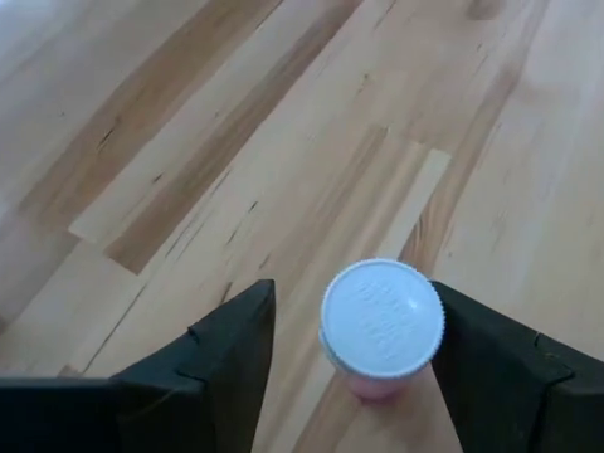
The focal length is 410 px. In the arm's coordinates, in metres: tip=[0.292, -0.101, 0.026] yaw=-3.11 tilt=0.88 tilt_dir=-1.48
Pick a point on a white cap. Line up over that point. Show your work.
White cap: at (381, 332)
Where the gripper would land: (356, 301)
Error right in the image ≈ 0.005 m
Error up in the image ≈ -0.015 m
Image right, in the arm's axes = (cos(yaw), sin(yaw)) = (cos(-3.11), sin(-3.11)) = (-1.000, -0.032)
Image up, in the arm's axes = (-sin(yaw), cos(yaw)) = (0.032, -1.000)
Move = error right · image right + error up · image up = 0.005 · (-1.000, -0.032) + (-0.015) · (0.032, -1.000) = (-0.005, 0.015) m
Goal = tip + move = (0.292, -0.101) + (-0.005, 0.015) = (0.287, -0.086) m
Distance to move = √((-0.005)² + 0.015²) = 0.016 m
Lined up before moving (within 0.02 m)? 0.016 < 0.02, so yes
